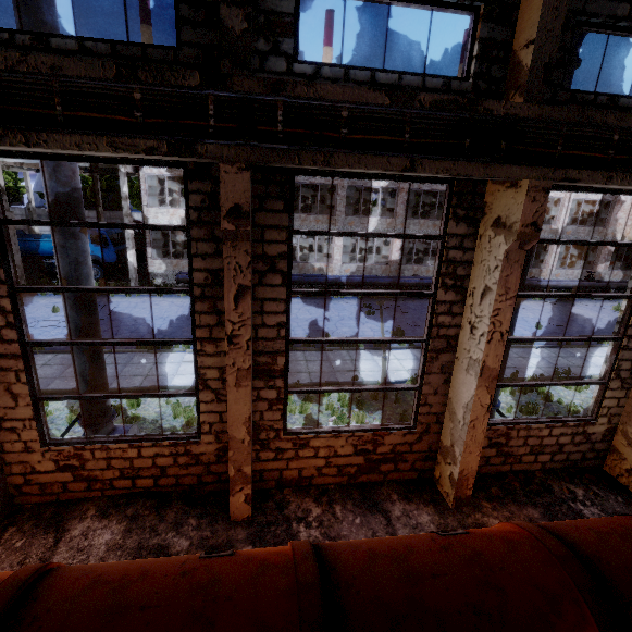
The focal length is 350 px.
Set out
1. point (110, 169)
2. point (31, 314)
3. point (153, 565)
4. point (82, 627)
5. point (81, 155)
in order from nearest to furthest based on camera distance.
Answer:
point (82, 627), point (153, 565), point (81, 155), point (31, 314), point (110, 169)

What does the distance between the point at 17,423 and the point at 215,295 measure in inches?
170

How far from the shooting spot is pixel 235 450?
20.4 feet

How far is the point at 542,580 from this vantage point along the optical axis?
395 centimetres

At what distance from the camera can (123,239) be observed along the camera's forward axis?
28.9 meters

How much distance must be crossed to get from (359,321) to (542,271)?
751 inches

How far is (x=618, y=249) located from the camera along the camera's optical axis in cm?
3613

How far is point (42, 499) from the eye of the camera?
6892mm

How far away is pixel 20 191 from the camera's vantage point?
2219 inches

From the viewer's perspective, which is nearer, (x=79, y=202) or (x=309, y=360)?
(x=79, y=202)

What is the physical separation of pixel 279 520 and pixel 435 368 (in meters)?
4.29

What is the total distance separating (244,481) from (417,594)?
142 inches

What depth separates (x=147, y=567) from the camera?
12.9 ft

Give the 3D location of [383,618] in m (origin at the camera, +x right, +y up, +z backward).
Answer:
(0.66, -2.98, -3.54)

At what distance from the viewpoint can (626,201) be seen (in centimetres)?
2798

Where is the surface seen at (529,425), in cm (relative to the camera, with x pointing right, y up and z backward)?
(486, -249, -809)

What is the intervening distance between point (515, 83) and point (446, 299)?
12.0 ft

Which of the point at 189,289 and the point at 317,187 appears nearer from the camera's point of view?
the point at 189,289

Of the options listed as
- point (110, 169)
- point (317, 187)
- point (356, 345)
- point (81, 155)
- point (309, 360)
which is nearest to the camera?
point (81, 155)

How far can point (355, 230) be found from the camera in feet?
83.8

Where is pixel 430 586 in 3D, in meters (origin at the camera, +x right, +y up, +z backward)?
(1.21, -2.87, -3.81)

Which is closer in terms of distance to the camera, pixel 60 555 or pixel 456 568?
pixel 456 568

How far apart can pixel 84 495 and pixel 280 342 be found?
5.02 m
